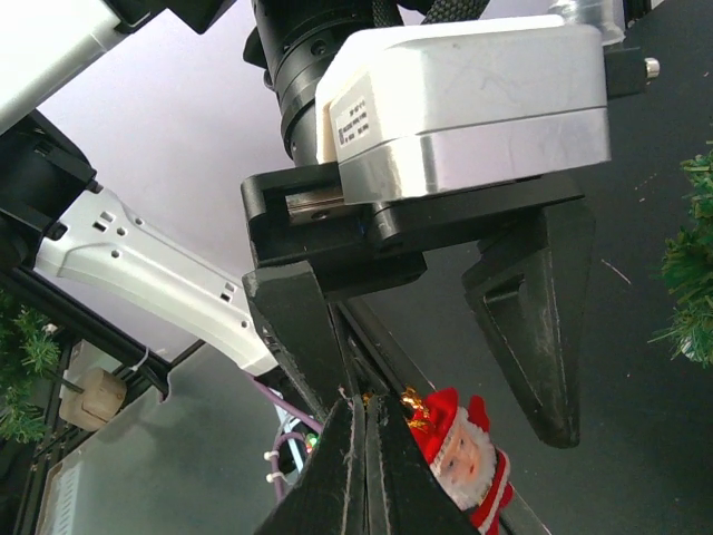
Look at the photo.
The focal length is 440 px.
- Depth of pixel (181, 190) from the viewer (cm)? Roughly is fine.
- 62 cm.
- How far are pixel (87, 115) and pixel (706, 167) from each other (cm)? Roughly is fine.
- 62 cm.
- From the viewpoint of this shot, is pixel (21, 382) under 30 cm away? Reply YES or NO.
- NO.
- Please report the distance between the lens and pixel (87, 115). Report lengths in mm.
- 532 mm.
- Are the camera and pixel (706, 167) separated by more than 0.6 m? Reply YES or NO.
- NO.
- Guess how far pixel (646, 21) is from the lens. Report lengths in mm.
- 690 mm.
